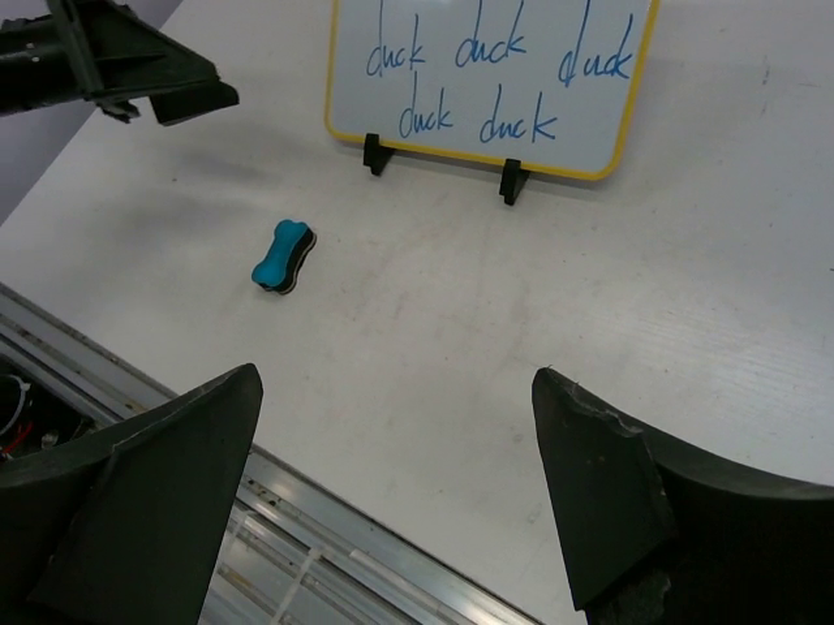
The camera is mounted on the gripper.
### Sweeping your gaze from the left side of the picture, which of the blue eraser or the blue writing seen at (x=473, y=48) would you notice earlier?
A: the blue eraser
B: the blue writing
A: the blue eraser

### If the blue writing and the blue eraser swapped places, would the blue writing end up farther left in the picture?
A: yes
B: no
A: yes

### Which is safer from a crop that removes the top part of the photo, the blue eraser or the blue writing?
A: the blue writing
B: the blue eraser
B: the blue eraser

